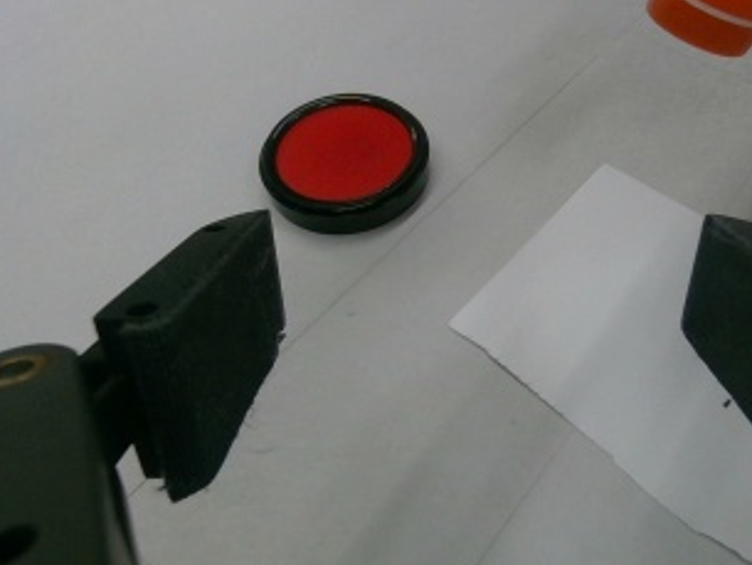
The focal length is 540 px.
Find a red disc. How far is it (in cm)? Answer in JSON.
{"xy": [346, 146], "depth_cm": 21.9}
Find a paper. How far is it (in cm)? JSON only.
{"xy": [573, 317], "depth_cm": 18.9}
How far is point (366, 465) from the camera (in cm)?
16.4
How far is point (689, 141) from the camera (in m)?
0.234
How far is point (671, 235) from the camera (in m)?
0.208
